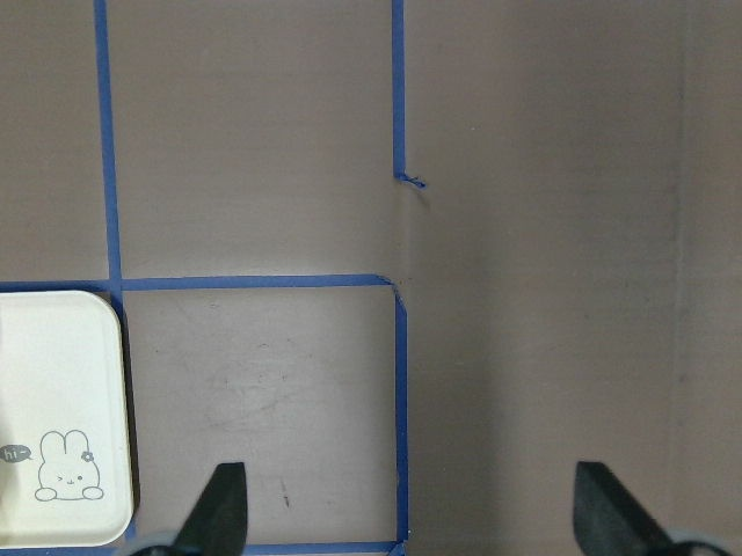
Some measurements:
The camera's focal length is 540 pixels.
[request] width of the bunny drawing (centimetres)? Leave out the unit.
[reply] 4.8
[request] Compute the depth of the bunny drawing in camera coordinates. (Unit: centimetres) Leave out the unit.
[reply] 46.7
